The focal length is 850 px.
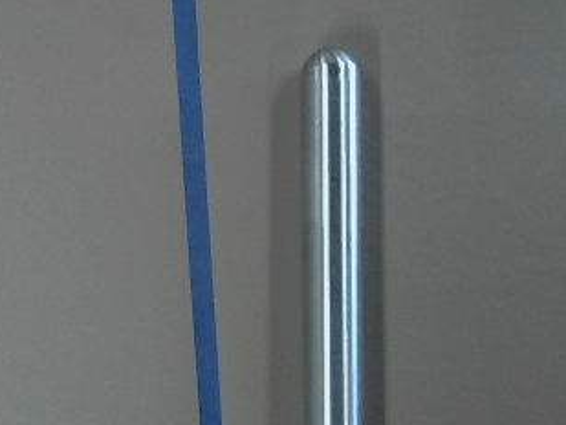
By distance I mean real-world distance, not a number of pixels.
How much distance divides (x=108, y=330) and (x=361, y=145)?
0.443ft

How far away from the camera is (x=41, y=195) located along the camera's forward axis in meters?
0.357

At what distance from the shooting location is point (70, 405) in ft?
1.200

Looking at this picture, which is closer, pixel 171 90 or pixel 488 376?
pixel 171 90

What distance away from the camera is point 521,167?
1.248 ft

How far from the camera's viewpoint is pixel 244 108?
1.197 feet

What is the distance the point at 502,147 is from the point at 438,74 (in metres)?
0.042

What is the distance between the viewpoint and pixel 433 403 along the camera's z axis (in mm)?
384

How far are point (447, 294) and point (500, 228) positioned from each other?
1.42 inches

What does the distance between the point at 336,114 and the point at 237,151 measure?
0.044 m

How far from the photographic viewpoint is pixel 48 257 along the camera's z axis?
1.180 ft

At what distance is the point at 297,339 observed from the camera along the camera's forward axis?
374 mm

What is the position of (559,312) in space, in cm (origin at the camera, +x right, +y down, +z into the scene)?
(11.8, 4.3, 38.7)

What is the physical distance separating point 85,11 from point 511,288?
21.8 centimetres

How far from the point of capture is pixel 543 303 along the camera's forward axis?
386 mm

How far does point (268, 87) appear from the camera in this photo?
1.199 ft

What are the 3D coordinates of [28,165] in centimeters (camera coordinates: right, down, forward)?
(-10.9, -2.0, 35.6)

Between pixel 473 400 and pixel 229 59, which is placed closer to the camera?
pixel 229 59

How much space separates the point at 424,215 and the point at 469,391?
80 millimetres

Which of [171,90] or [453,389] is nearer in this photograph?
[171,90]

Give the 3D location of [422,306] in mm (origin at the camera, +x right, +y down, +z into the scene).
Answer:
(59, 41, 380)
